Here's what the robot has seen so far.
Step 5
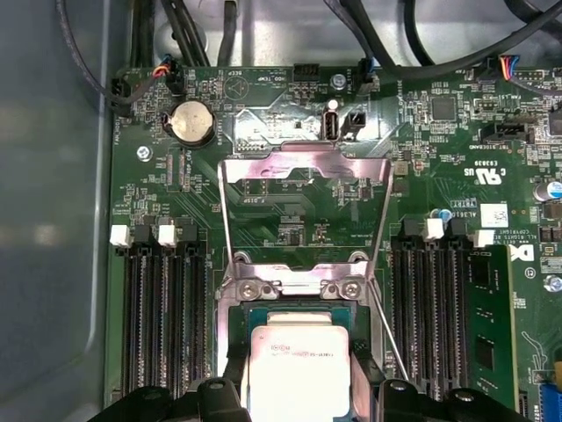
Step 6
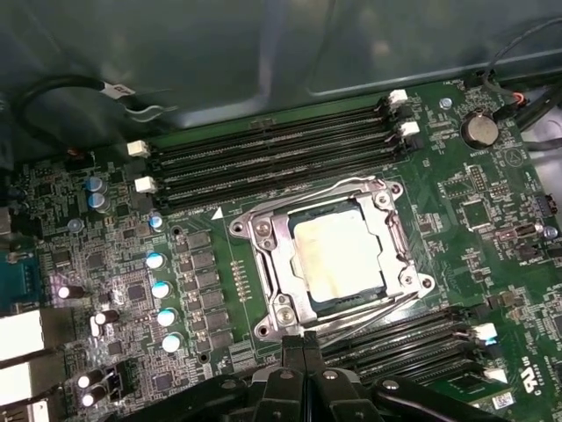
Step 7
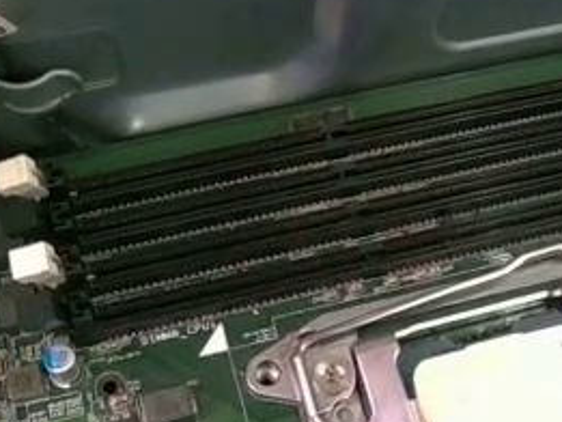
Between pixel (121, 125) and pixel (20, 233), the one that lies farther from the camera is pixel (121, 125).
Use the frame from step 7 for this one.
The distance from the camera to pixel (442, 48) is 0.207 meters.
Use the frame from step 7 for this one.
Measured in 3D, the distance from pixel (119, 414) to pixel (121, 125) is 0.067 meters.
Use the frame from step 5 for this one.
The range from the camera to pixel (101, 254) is 0.160 meters.
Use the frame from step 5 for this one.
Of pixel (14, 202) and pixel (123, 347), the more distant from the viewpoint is pixel (123, 347).
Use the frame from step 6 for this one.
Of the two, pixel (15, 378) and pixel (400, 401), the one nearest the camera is pixel (400, 401).
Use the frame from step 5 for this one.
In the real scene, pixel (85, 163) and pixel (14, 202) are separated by 0.045 meters, point to point.
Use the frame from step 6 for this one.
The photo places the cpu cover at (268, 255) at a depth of 0.184 meters.
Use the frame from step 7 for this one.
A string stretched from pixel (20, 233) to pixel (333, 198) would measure 0.068 meters.
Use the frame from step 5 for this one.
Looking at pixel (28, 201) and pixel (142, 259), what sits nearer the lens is pixel (28, 201).
